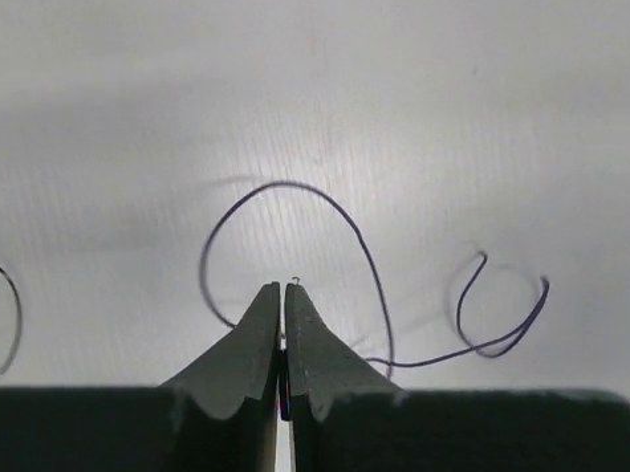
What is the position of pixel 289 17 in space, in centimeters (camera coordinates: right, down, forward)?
(-1.3, -10.3, 24.5)

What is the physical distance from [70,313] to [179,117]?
0.347 ft

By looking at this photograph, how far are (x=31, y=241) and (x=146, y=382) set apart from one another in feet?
0.284

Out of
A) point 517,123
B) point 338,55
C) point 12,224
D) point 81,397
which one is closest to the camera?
point 81,397

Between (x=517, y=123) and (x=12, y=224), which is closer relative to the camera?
(x=12, y=224)

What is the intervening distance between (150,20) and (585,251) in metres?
0.257

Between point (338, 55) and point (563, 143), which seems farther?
point (563, 143)

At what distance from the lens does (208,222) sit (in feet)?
0.812

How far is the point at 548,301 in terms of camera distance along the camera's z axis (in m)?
0.295

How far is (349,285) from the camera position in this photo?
26.7cm

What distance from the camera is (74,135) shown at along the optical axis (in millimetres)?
229

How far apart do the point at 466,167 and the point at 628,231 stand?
0.352 feet

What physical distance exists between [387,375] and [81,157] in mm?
188

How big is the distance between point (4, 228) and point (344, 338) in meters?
0.171

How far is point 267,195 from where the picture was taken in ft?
0.828

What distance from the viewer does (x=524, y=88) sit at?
27.7 centimetres

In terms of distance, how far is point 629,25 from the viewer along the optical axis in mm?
286

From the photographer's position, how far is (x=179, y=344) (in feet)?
0.824

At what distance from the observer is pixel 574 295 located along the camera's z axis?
29.8 centimetres

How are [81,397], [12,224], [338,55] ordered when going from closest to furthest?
[81,397]
[12,224]
[338,55]

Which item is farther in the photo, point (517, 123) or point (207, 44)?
point (517, 123)

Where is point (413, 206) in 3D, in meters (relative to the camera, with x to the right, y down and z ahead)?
(0.048, -0.015, 0.270)

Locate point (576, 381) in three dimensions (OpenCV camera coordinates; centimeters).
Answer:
(14.8, 8.4, 30.6)
